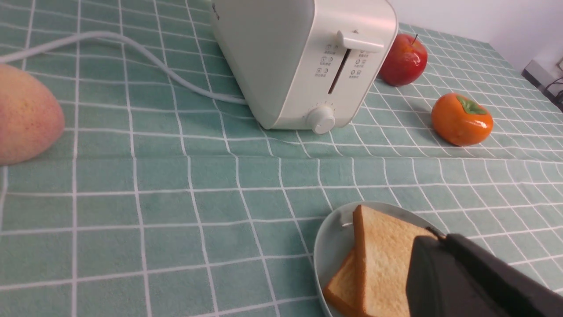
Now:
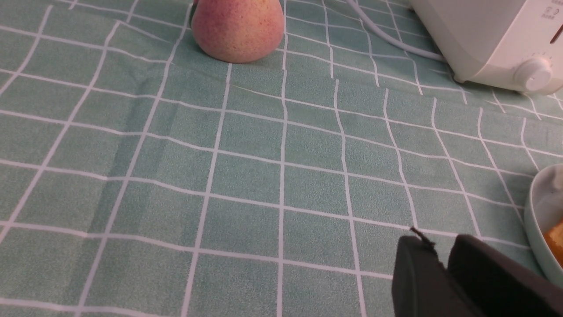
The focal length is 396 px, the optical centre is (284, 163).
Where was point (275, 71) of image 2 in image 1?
[61, 162]
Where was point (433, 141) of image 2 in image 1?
[237, 203]
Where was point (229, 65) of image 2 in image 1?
[5, 168]
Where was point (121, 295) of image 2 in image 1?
out of view
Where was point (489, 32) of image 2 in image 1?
[276, 92]
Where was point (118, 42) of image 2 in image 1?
out of view
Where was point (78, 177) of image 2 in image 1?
out of view
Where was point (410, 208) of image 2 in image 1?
[212, 289]
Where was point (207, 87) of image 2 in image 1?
out of view
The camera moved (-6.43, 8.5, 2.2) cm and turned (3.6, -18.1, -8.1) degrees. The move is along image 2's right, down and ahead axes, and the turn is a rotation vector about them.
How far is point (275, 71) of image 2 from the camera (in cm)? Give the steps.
In image 1: (61, 162)
Lens distortion: small
With the camera's turn undone = (61, 162) rotated by (-3.6, 18.1, 8.1) degrees = (205, 166)
Parallax in y = 166 - 71 = 95 px
Pixels from centre = 166 - 163 = 3 px
Depth = (focal length * move down - pixels from centre * move ahead) / parallax = (396 * 8.5 - 3 * 2.2) / 95 = (3366 - 6.6) / 95 = 3359.4 / 95 = 35.4 cm
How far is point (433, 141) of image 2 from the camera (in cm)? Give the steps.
In image 1: (237, 203)
Lens distortion: small
With the camera's turn undone = (237, 203) rotated by (-3.6, 18.1, 8.1) degrees = (356, 231)
Parallax in y = 231 - 141 = 90 px
Pixels from centre = 231 - 163 = 68 px
Depth = (focal length * move down - pixels from centre * move ahead) / parallax = (396 * 8.5 - 68 * 2.2) / 90 = (3366 - 149.6) / 90 = 3216.4 / 90 = 35.7 cm
